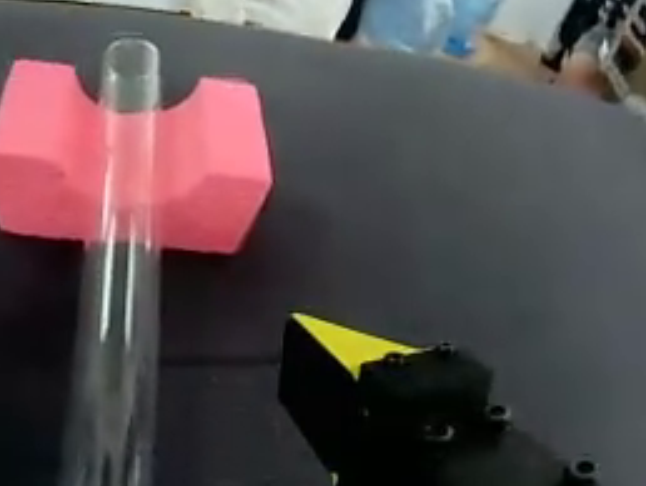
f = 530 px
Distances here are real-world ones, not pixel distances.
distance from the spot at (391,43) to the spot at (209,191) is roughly 1404 millimetres
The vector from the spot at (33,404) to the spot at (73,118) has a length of 83 millimetres.
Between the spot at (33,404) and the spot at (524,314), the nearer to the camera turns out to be the spot at (33,404).
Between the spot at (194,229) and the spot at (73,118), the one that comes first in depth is the spot at (73,118).
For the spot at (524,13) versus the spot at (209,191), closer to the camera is the spot at (209,191).
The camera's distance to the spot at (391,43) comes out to 1426 millimetres.
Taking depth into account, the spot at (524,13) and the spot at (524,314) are 2344 millimetres apart.
